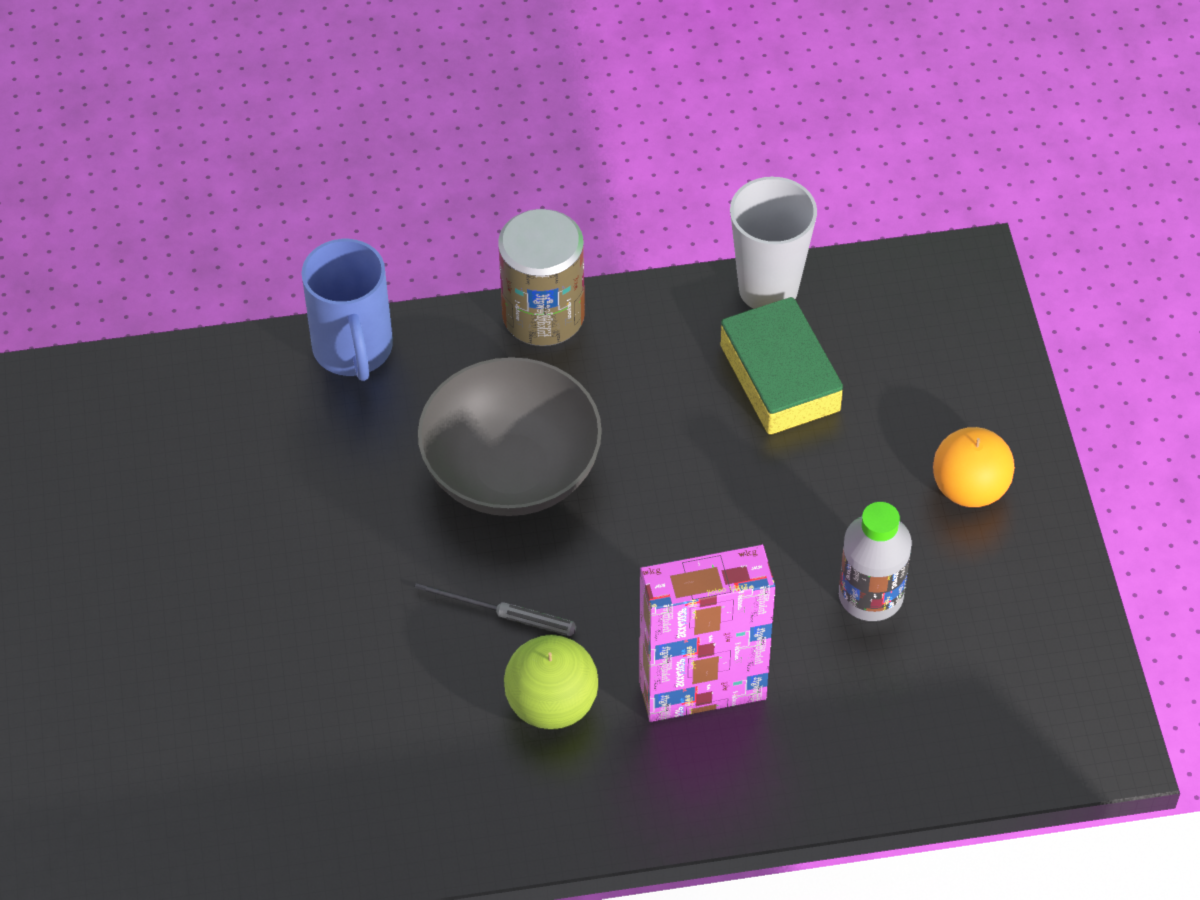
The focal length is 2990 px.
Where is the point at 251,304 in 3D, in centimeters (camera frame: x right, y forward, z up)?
(-41.2, 353.9, 17.2)

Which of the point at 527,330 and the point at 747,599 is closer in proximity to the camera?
the point at 747,599

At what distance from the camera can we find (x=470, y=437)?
2.606m

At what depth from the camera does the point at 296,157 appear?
12.031 ft

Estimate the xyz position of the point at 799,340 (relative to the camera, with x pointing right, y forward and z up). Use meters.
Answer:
(0.175, 2.626, 0.096)

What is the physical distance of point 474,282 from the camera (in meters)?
3.556

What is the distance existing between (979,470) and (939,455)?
0.132 feet

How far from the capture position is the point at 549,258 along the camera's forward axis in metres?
2.587

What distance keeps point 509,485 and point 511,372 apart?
0.332 feet

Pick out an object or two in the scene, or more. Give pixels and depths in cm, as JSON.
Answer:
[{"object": "bowl", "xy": [509, 436], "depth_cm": 261.0}, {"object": "screwdriver", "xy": [515, 613], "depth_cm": 249.8}]

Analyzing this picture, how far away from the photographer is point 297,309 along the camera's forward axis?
3.534m

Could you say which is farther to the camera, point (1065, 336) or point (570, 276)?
point (1065, 336)

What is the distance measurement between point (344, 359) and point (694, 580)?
1.537ft

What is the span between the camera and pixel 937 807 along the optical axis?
2406mm

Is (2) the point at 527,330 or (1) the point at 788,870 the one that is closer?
(2) the point at 527,330

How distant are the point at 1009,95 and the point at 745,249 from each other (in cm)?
119.3

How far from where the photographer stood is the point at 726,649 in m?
2.382

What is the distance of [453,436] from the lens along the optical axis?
2.598 metres
